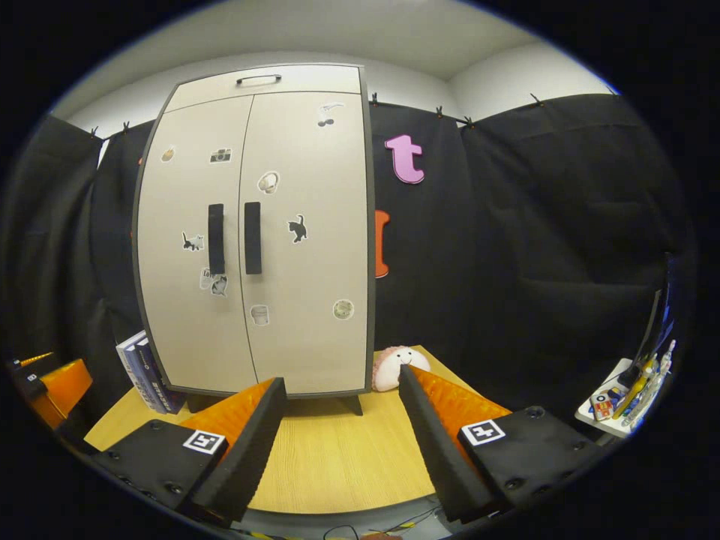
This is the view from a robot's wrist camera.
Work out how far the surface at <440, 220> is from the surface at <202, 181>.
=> 121.6cm
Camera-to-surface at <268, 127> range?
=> 40.7cm
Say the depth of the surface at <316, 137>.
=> 43.5cm
